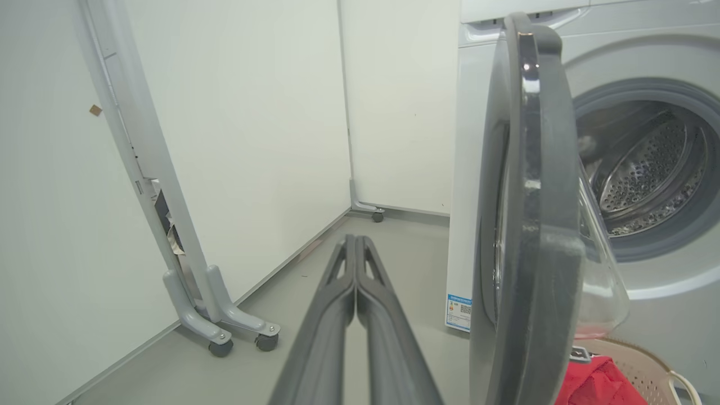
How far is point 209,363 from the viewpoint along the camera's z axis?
2.071ft

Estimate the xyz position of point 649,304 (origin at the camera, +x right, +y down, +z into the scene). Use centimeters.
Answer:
(54.3, 17.0, 49.1)

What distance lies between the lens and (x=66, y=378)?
553 mm

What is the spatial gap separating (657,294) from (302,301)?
32.21 inches

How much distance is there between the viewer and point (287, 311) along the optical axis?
0.802 m

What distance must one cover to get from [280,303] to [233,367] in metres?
0.232

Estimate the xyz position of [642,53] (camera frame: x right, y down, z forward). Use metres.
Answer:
(0.384, -0.221, 0.352)

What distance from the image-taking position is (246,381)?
0.597m

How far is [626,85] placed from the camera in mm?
375

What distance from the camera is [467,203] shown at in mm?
549

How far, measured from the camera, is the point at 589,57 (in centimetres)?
37.9

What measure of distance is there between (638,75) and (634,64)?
0.016 meters

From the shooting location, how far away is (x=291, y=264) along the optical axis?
3.384 ft

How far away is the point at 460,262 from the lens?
2.018 feet

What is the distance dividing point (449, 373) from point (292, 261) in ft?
2.178

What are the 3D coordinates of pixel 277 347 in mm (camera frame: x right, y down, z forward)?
(-213, 337, 686)

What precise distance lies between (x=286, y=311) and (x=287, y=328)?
0.073 metres
